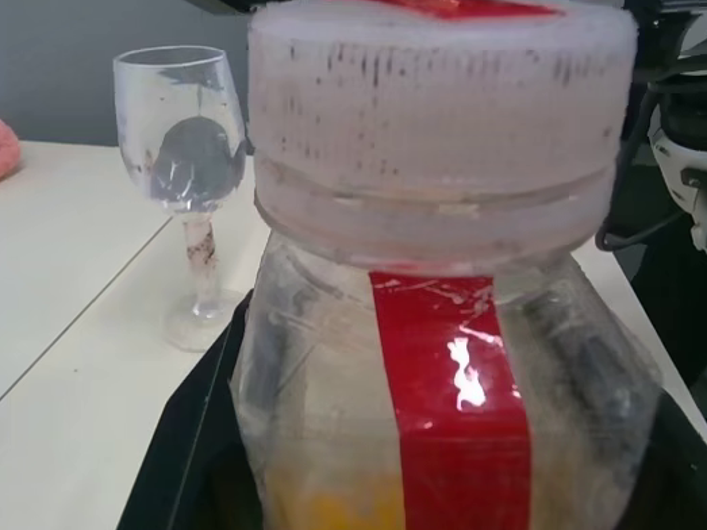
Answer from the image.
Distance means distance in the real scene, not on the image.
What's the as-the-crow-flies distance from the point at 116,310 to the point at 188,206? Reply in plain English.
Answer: That's roughly 11.7 cm.
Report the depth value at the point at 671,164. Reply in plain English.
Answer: About 25.4 cm.
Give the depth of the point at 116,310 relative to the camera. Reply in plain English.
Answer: Roughly 36.3 cm.
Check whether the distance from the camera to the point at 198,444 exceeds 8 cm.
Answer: nope
